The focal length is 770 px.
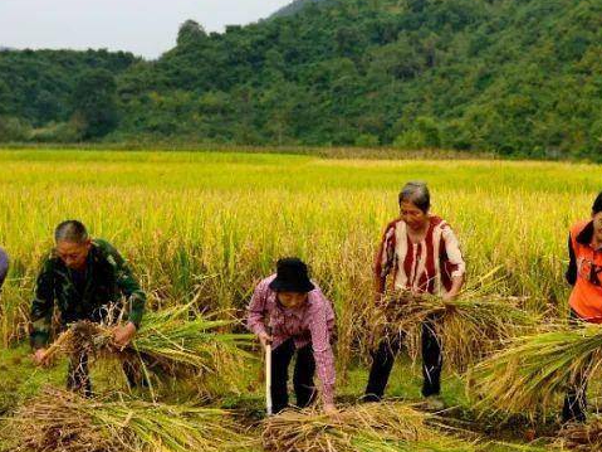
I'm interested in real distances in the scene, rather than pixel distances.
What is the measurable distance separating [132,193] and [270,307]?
277 inches

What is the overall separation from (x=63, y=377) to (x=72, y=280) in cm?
116

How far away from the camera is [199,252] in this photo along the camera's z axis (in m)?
6.21

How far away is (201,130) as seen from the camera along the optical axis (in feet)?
217

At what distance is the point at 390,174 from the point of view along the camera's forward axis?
19.5 meters

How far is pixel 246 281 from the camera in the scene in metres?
5.96

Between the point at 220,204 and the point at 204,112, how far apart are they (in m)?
62.8

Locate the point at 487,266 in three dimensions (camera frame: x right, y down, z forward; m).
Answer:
(1.36, 0.29, 5.51)

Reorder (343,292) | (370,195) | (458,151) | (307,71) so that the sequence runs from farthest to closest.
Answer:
(307,71) > (458,151) > (370,195) > (343,292)

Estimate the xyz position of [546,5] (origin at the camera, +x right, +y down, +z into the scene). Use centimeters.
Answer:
(2032, -1817, 6330)

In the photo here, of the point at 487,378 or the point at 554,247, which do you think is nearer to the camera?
the point at 487,378

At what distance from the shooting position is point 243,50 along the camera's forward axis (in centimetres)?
8096

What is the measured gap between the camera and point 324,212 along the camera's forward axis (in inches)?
304

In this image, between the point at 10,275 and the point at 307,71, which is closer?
the point at 10,275

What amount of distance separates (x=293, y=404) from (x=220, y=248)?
2.15 m

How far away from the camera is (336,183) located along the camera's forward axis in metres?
15.2

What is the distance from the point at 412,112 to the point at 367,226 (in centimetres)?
5664

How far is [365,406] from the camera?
359cm

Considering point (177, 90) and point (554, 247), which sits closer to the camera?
point (554, 247)

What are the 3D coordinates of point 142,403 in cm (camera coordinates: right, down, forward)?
(-78, 88, 389)

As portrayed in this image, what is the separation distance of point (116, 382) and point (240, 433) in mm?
768

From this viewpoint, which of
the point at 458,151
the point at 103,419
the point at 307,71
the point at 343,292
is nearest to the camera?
the point at 103,419

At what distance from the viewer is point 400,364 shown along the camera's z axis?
210 inches
